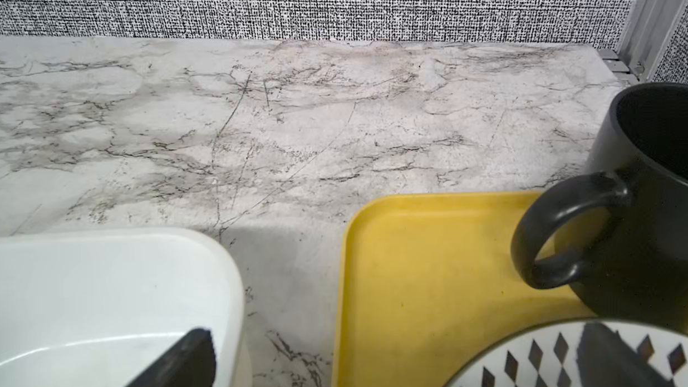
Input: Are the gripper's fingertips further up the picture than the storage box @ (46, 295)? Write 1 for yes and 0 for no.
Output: 0
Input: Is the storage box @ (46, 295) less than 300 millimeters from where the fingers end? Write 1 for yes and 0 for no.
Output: 1
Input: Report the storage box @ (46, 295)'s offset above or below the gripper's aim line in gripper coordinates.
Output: 60 millimeters down
